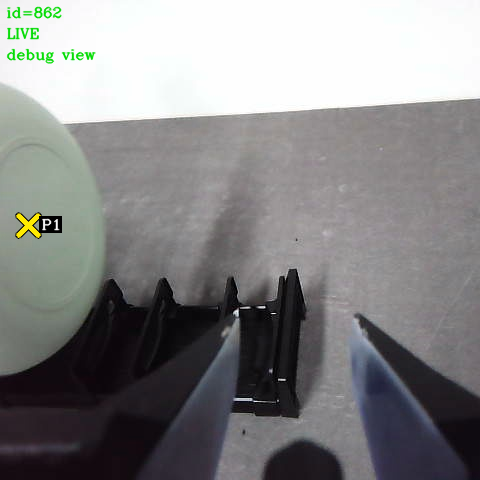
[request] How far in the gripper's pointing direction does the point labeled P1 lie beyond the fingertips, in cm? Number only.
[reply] 17.1
